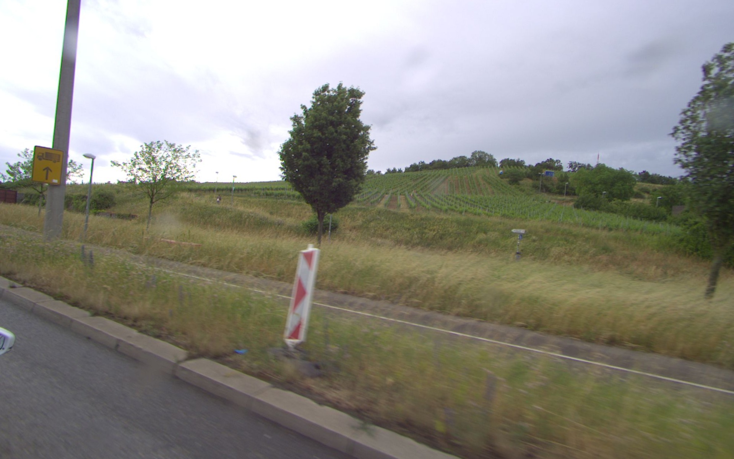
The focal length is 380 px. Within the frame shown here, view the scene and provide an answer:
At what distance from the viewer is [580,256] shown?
94.5 feet

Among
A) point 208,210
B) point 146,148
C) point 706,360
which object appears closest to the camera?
point 706,360

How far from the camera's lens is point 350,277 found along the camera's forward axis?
443 inches

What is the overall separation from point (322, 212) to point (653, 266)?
25.9 meters

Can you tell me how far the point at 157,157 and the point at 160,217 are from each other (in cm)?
1942

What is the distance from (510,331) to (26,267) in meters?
9.38

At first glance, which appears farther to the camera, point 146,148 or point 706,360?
point 146,148

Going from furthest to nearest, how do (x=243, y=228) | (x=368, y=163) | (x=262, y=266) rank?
(x=243, y=228)
(x=368, y=163)
(x=262, y=266)

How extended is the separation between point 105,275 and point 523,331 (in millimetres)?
8084

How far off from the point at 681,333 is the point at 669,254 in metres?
28.0

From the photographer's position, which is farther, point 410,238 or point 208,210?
point 208,210

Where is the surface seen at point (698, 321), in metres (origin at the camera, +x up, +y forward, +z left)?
(-1.69, 8.09, -7.07)

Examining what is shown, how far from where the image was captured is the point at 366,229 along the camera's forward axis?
38.7 metres

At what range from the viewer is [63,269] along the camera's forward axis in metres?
7.08

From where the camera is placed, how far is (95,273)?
632 centimetres

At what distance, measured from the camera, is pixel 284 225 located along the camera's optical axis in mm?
35093

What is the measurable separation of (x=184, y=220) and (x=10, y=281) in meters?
33.4

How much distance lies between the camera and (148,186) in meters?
20.6

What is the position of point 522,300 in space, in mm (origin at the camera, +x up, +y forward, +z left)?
(-1450, 9383, -3813)

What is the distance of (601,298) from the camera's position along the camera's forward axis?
33.3ft

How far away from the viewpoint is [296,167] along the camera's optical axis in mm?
15978

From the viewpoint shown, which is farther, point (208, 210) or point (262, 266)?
point (208, 210)

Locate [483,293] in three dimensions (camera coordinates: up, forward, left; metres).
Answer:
(-1.35, 9.78, -2.96)
